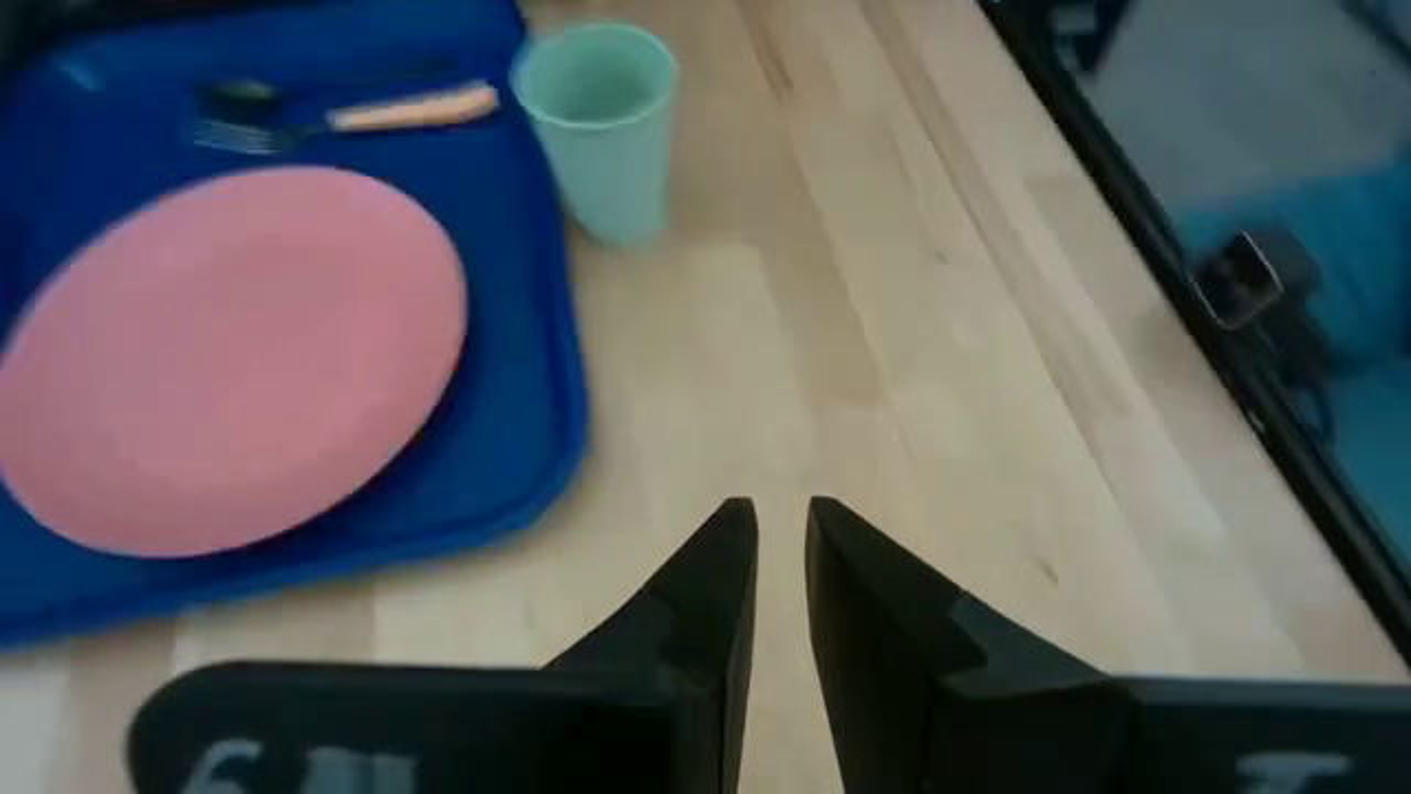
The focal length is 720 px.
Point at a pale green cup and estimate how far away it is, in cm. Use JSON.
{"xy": [596, 73], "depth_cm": 41.1}
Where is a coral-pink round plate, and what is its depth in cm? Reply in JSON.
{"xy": [232, 351], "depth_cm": 41.9}
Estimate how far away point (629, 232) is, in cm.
45.2
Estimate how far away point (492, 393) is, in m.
0.412
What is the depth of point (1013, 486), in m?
0.383
